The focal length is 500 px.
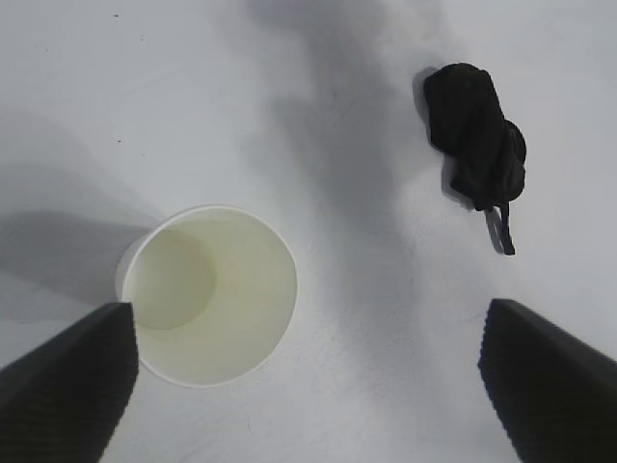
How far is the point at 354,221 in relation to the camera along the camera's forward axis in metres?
0.318

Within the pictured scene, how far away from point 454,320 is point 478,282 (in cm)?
3.6

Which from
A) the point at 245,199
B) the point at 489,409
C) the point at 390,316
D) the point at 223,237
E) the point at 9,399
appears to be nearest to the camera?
the point at 9,399

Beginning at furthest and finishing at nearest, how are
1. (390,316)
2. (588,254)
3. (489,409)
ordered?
(588,254) → (489,409) → (390,316)

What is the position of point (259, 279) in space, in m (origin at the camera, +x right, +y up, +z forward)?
(-0.027, -0.030, 0.241)

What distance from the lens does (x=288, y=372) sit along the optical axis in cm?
29.2

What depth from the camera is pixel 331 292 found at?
30.8 cm

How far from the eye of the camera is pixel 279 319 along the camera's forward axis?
0.227 meters

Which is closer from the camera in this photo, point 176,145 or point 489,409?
point 176,145

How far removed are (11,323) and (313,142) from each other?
0.596 feet

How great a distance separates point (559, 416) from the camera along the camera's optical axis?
0.303 ft

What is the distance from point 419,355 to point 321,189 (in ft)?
0.455

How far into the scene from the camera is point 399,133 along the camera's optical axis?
1.112 ft

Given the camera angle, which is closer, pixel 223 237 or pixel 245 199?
pixel 223 237

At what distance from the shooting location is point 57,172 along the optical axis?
0.230 m

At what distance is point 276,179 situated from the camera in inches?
11.40

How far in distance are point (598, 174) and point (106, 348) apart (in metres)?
0.463

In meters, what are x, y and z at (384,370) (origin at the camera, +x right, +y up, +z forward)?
(0.046, -0.101, 0.330)

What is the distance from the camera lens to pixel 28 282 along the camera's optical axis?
8.79 inches

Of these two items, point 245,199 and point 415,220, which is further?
point 415,220

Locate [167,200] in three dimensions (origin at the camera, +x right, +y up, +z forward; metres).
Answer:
(-0.076, 0.009, 0.256)

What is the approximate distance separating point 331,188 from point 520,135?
0.539 feet
